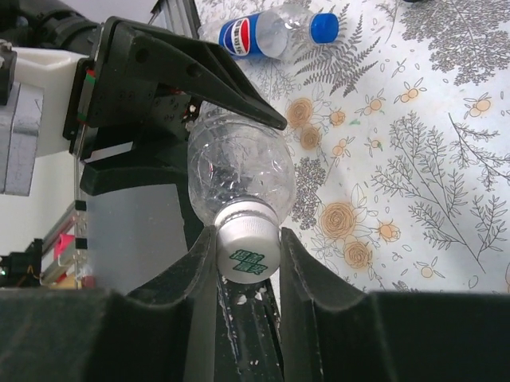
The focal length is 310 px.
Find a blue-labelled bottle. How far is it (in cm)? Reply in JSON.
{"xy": [276, 32], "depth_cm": 38.5}
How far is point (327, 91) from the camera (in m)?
0.369
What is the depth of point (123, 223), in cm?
65.9
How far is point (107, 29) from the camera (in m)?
0.150
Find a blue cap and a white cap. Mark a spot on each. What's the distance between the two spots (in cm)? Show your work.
Blue cap: at (324, 27), depth ≈ 33.7 cm
White cap: at (247, 223), depth ≈ 13.3 cm
Difference in the image plane ≈ 20.9 cm
Depth difference = 33.7 − 13.3 = 20.4 cm
Distance = √(difference in the image plane² + depth difference²) = √(20.9² + 20.4²) = 29.2 cm
